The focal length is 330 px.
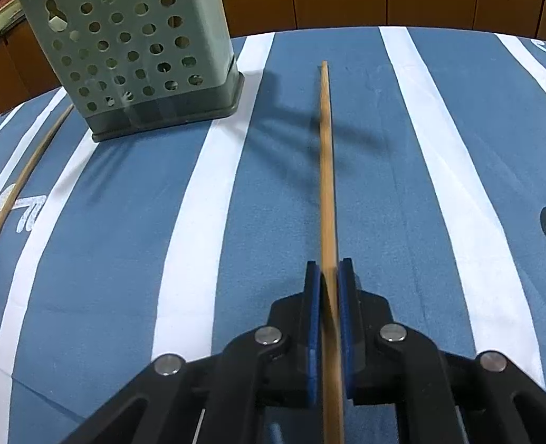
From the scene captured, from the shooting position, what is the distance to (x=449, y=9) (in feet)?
3.341

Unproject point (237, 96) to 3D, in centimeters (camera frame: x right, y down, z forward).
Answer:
(-2.8, -9.0, 22.3)

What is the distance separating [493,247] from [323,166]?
9.4cm

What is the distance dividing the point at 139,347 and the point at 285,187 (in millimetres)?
109

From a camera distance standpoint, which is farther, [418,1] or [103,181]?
[418,1]

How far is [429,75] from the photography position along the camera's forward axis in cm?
20.9

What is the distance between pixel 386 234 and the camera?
14.1cm

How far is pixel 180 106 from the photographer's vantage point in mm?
212

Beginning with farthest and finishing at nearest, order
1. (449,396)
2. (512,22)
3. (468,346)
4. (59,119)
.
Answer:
(512,22), (59,119), (468,346), (449,396)

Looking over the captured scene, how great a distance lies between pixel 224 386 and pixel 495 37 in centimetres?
37.6

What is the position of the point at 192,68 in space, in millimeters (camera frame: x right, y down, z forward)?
(-55, -96, 188)

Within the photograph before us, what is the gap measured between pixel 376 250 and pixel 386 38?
0.225 metres

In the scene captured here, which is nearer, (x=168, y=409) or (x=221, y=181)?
(x=168, y=409)

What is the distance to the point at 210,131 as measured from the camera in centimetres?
21.2

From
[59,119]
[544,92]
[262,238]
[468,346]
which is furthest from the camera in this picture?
[59,119]

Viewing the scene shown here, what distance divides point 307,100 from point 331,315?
155 mm

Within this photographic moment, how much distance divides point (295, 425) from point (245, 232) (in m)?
0.091

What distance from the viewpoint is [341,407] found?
10.1 cm

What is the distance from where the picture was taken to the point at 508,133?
0.161 meters

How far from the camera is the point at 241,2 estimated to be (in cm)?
109.1

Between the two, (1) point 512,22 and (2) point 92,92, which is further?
(1) point 512,22

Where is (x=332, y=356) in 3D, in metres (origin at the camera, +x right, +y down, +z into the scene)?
(0.020, 0.049, 0.109)

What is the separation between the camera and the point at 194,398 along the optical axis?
0.065 meters
